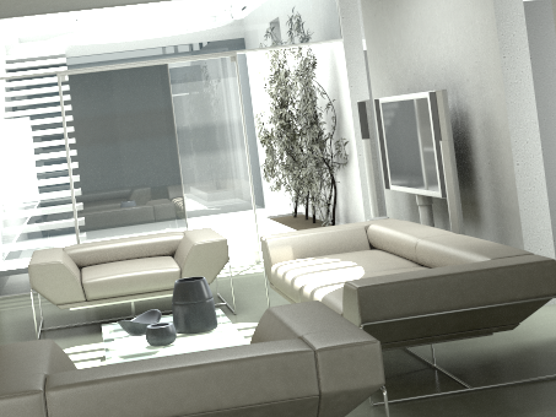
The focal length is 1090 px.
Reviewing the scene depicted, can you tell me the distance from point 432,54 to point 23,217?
4.42 m

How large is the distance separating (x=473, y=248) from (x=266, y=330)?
1698 millimetres

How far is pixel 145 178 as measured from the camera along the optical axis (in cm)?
1067

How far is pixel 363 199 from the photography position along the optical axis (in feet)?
36.5

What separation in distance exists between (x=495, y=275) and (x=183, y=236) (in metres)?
3.85

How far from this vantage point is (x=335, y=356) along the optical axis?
4.04 metres

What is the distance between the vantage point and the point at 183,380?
12.9 ft

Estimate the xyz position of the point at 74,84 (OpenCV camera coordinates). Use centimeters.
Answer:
(-199, -121, 1048)

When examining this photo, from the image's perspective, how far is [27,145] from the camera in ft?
34.4

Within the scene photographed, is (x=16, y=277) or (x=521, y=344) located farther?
(x=16, y=277)

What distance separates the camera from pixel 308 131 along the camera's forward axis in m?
11.4

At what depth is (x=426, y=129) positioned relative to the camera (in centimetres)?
809

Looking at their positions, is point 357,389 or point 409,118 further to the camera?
point 409,118

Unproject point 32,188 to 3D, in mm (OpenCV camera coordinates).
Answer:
(-2394, -193, 10510)

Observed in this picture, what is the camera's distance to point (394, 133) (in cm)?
890

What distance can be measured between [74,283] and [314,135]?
4.37 metres

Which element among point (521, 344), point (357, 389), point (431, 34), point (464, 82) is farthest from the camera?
point (431, 34)

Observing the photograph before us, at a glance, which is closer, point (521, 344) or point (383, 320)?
point (383, 320)

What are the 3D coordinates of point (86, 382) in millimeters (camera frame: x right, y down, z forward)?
(-680, 614, 3892)

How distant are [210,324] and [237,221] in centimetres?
434

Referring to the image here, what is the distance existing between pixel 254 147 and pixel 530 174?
33.2 feet

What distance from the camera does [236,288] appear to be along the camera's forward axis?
9.40 meters

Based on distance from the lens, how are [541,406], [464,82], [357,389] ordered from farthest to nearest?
[464,82] → [541,406] → [357,389]
